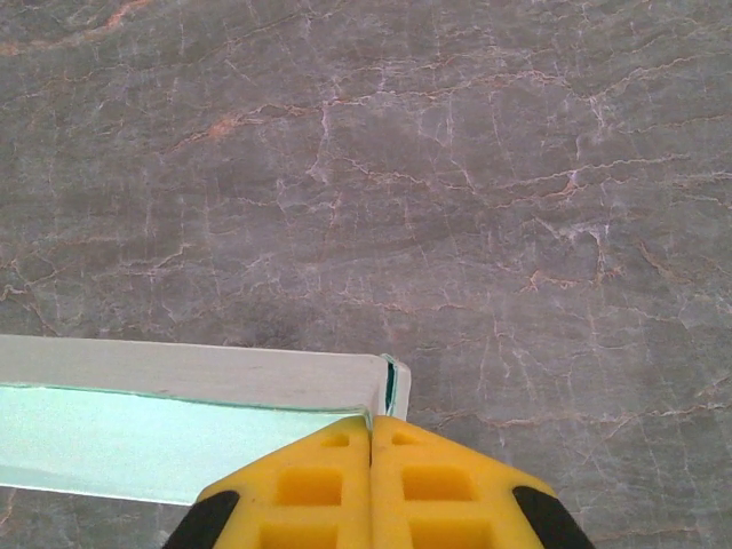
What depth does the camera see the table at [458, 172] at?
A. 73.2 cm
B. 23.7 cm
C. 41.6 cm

B

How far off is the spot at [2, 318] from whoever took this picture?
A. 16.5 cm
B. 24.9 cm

B

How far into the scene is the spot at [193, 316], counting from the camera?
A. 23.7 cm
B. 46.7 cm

A

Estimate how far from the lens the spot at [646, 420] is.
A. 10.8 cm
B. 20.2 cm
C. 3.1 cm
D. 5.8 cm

B

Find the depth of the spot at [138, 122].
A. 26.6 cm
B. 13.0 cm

A

